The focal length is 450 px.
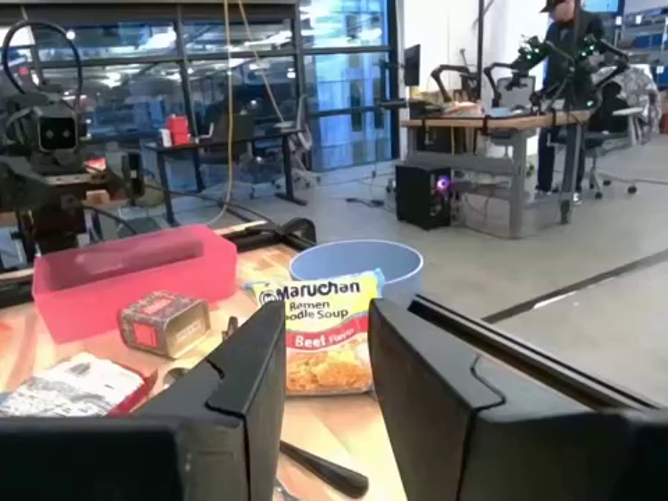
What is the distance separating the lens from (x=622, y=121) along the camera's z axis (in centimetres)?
419.8

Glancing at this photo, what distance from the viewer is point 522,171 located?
129.57 inches

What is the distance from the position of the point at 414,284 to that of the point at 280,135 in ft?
13.311

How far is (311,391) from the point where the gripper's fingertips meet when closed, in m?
0.297

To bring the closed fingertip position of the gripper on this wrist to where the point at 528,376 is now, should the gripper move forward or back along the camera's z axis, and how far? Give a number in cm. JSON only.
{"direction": "forward", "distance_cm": 30.0}

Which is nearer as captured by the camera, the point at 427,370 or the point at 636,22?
the point at 427,370

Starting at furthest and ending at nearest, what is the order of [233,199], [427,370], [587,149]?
[233,199] > [587,149] > [427,370]

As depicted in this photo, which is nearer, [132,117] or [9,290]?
[9,290]

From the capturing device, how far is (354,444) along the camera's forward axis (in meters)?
0.343

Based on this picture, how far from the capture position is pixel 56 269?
63.6 cm

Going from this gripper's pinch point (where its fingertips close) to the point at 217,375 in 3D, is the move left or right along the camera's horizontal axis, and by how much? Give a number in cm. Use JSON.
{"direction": "left", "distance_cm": 1.9}

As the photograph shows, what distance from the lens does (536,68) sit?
11.394 feet

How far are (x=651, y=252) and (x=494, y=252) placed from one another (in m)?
0.906

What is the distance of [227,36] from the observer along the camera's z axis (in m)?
4.216

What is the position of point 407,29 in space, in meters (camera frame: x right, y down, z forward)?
(0.718, -2.197, 4.567)

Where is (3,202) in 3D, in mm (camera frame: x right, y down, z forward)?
(-355, -52, 454)

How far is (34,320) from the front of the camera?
57.1 centimetres

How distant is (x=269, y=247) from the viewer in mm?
816

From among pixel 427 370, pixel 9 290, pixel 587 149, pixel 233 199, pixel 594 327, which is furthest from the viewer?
pixel 233 199

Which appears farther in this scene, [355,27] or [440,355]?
[355,27]

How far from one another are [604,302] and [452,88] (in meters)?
2.171

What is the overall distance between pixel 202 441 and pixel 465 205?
3.919m

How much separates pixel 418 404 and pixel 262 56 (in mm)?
4881

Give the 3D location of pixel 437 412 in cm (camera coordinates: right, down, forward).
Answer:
(1.7, 2.7, 7.7)

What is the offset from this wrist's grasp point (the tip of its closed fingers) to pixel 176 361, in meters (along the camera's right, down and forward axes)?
(-0.167, 0.098, 0.354)

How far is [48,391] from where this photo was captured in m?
0.357

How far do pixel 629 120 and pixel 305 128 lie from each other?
9.606 feet
